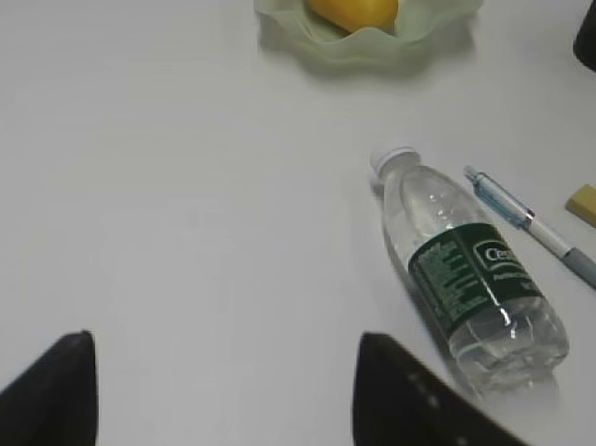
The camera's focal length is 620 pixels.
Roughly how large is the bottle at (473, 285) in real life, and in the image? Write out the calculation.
Physical size ~ 16.7 cm
Endpoints: (389, 151), (532, 380)
Size in the image = sqrt((532 - 389)**2 + (380 - 151)**2) = 270 px
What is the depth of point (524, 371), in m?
0.35
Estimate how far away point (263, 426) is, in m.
0.35
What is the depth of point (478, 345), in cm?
34.0
